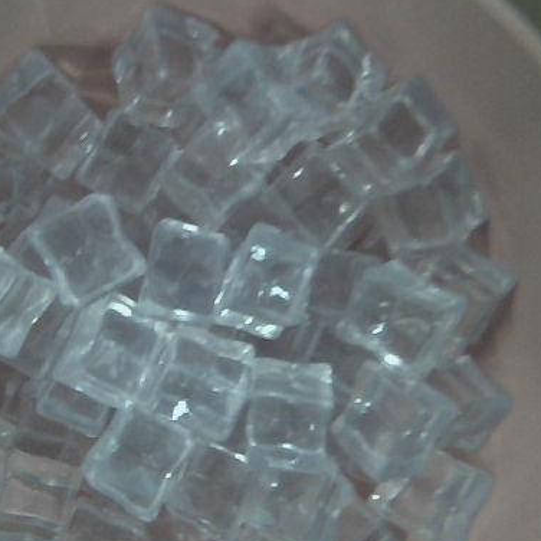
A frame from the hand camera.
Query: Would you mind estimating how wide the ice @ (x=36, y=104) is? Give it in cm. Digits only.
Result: 1.9
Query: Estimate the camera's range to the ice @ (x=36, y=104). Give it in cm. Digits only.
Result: 17.1
